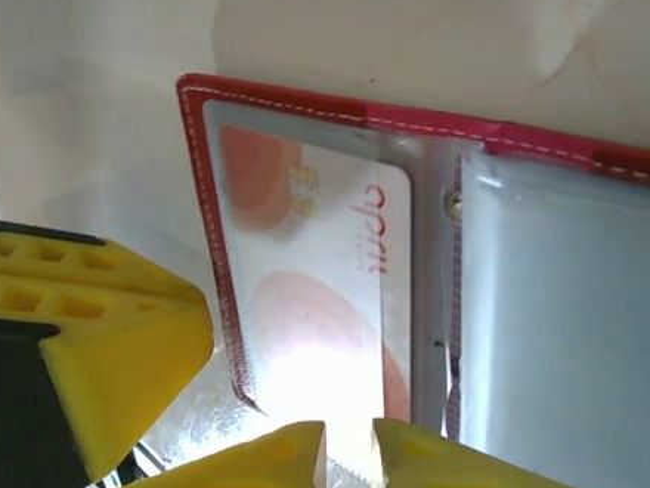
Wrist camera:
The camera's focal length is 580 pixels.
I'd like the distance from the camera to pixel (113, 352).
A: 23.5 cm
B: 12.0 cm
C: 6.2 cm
B
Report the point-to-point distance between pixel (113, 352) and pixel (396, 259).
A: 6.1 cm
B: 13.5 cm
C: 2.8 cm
A
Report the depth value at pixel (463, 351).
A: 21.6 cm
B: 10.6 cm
B
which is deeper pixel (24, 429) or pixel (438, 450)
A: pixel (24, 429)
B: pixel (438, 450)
A
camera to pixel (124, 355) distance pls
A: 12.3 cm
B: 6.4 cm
A
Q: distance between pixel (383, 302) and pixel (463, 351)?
1.9 cm
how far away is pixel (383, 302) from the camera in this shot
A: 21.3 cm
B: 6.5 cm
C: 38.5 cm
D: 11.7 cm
D
